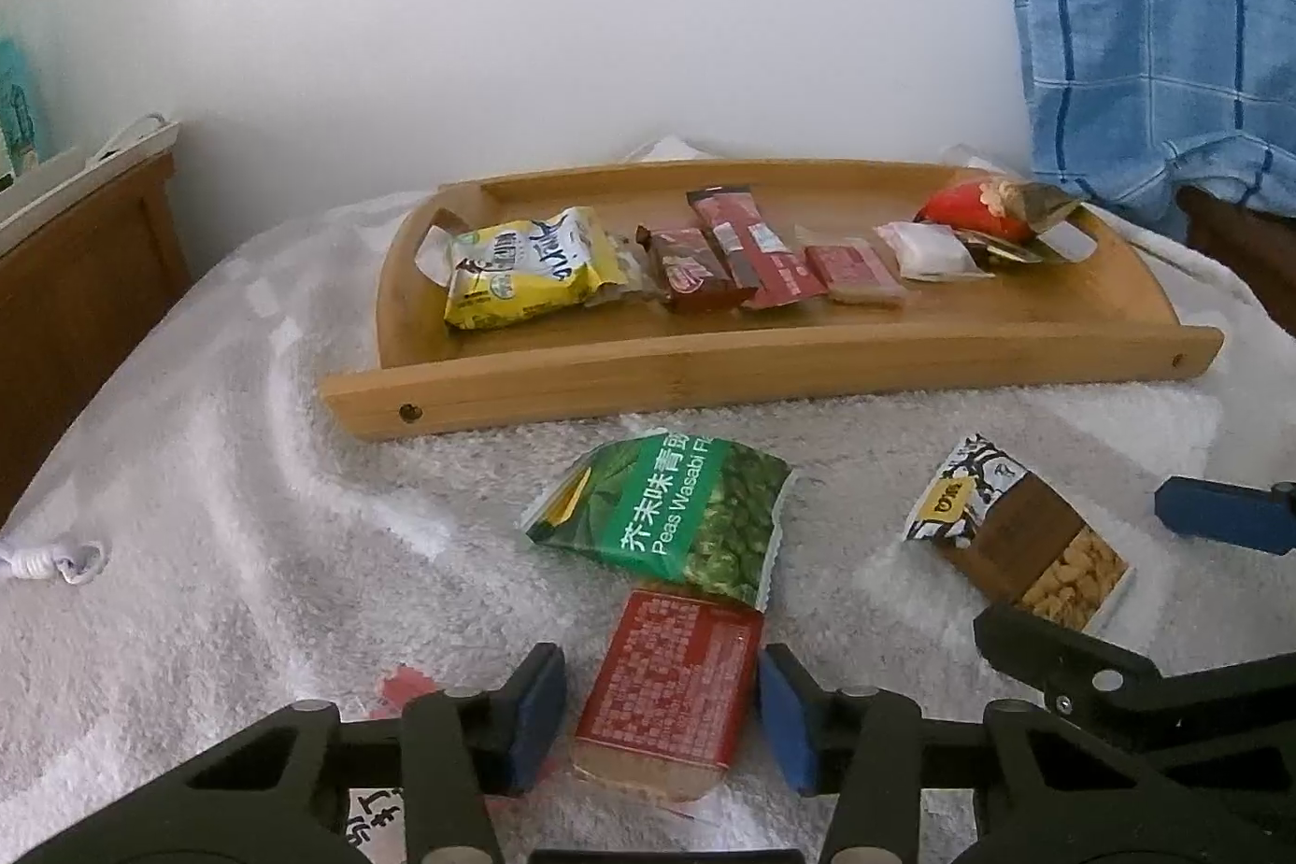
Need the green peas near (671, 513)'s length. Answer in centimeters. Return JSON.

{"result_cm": 6.2}

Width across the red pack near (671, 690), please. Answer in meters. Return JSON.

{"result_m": 0.036}

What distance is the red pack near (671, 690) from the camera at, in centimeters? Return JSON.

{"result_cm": 15.5}

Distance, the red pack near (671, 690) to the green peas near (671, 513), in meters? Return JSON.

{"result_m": 0.048}

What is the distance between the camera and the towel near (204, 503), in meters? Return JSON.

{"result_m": 0.221}

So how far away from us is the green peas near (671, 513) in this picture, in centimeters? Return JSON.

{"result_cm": 18.2}

